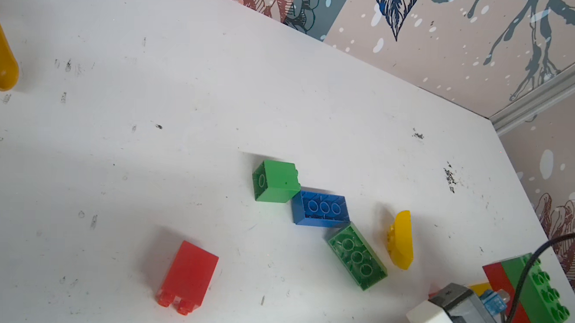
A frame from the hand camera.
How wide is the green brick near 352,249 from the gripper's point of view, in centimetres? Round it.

My estimate is 3 centimetres.

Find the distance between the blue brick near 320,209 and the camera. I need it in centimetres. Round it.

Around 33 centimetres.

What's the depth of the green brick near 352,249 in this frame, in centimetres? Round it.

I'd say 32 centimetres.

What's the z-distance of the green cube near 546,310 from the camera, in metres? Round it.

Depth: 0.28 metres.

